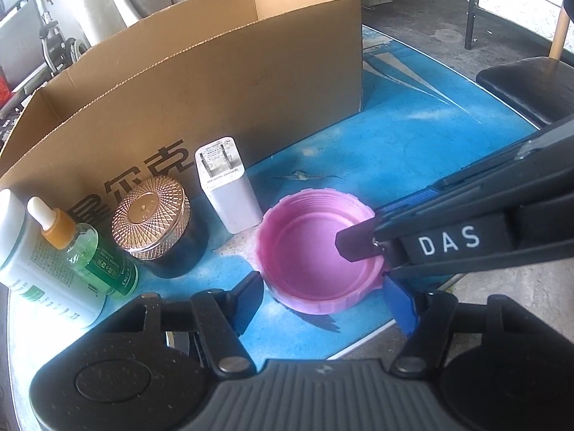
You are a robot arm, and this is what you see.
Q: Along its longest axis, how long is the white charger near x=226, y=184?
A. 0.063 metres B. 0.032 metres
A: A
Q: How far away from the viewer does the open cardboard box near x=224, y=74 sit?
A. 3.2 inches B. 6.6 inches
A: B
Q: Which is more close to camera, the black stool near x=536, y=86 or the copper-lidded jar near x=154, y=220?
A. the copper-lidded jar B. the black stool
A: A
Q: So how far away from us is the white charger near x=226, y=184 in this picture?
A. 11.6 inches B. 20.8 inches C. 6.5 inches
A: C
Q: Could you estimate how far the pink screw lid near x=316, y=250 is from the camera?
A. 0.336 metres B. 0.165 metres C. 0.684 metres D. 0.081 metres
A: B
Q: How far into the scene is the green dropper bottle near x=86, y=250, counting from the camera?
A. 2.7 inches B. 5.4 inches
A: B
